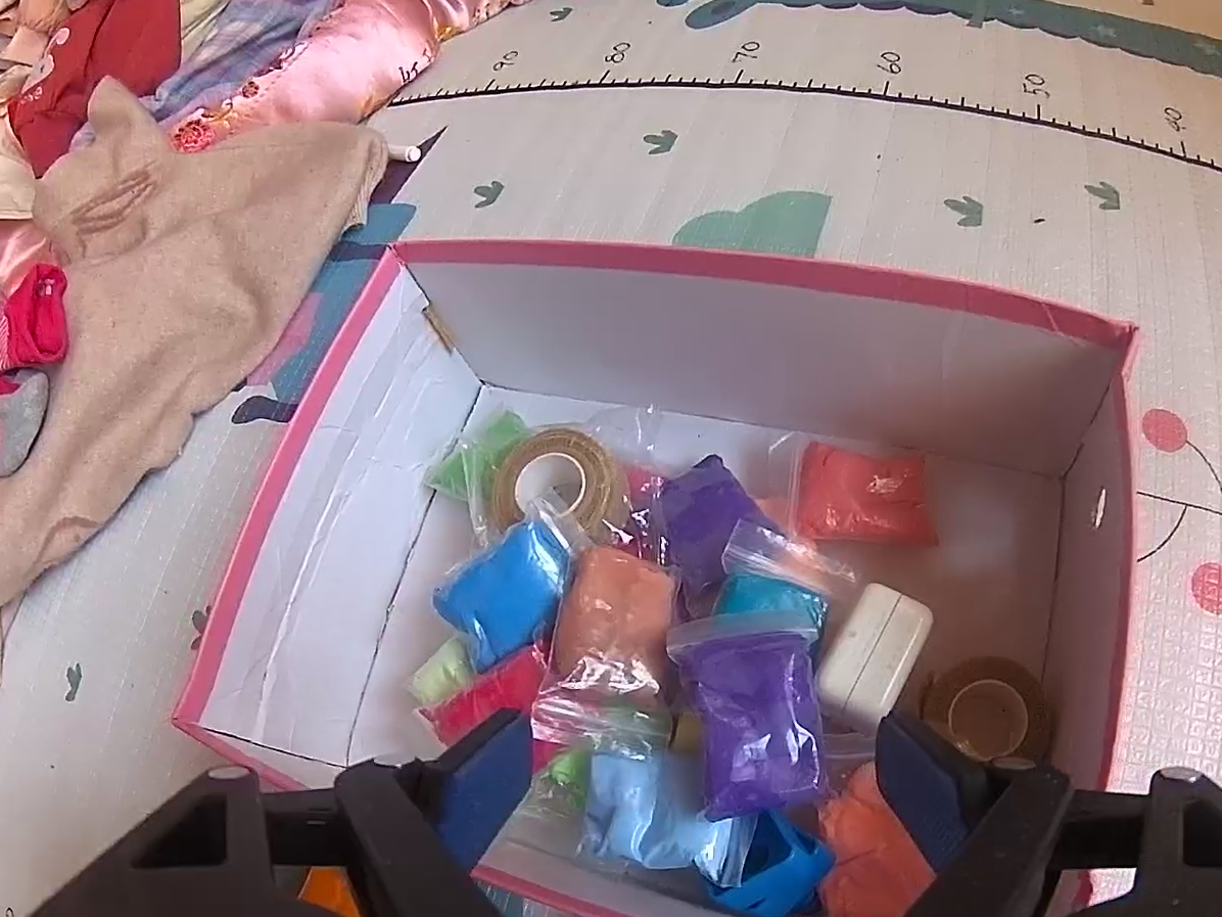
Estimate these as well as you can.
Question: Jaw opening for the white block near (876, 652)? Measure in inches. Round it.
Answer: About 1 inch.

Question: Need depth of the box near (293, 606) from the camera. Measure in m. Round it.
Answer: About 0.27 metres from the camera.

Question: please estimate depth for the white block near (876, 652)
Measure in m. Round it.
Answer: 0.24 metres from the camera.

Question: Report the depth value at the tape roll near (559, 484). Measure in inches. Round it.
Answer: Roughly 11 inches.

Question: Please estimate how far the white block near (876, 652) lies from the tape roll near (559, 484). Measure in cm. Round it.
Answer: Approximately 13 centimetres.

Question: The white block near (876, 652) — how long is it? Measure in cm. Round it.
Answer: 5 centimetres or so.

